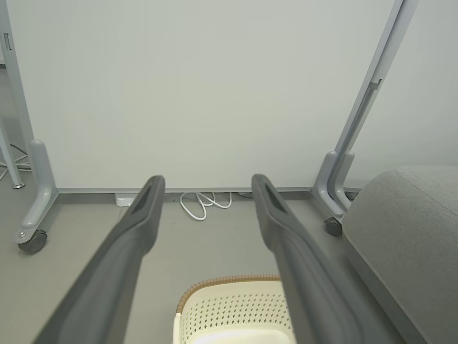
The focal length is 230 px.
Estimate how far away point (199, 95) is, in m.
0.652
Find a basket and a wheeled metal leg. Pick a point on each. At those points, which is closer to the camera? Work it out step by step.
Basket: pixel (231, 312), depth: about 48.5 cm
Wheeled metal leg: pixel (30, 237), depth: about 57.4 cm
Comparison: 48.5 < 57.4
Answer: basket
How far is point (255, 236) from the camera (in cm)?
76.3
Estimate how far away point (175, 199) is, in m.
0.864
